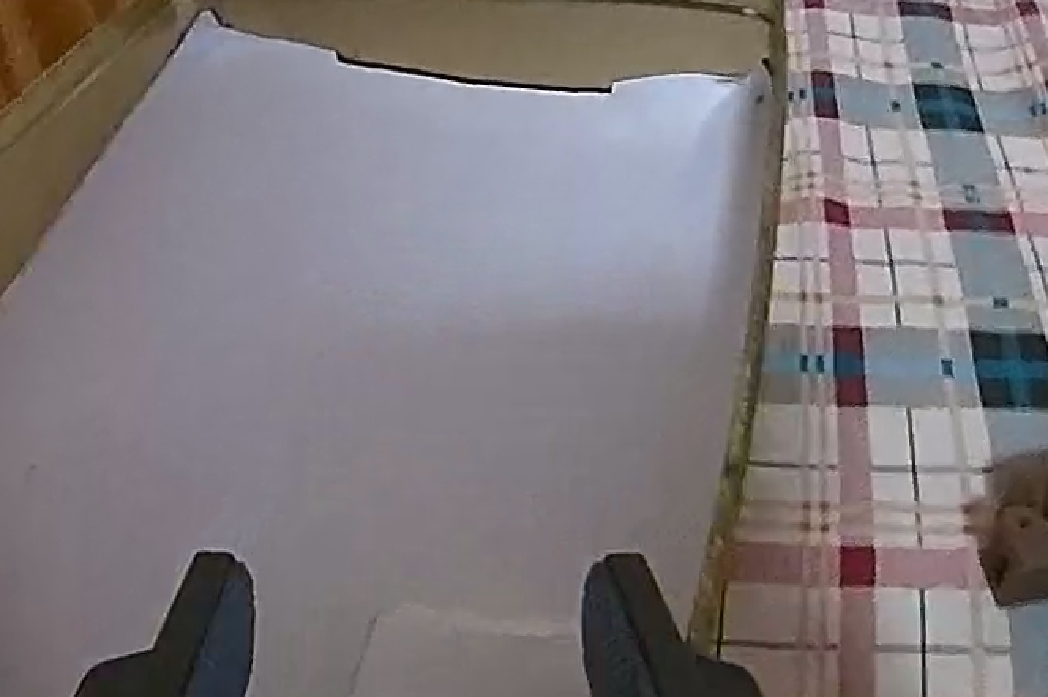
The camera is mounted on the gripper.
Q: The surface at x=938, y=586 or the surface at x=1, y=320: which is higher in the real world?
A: the surface at x=1, y=320
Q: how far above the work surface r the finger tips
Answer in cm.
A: 5.7 centimetres
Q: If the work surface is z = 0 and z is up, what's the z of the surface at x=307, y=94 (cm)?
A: 2.6 centimetres
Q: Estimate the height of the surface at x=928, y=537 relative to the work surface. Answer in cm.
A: 0.0 centimetres
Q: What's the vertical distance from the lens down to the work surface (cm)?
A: 17.1 centimetres
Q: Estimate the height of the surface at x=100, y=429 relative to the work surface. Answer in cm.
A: 2.2 centimetres
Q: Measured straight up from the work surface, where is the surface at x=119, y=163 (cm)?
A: 3.2 centimetres
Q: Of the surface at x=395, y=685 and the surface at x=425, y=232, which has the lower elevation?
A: the surface at x=425, y=232
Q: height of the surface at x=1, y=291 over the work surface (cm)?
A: 3.0 centimetres
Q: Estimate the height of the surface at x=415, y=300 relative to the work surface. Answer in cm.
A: 1.6 centimetres
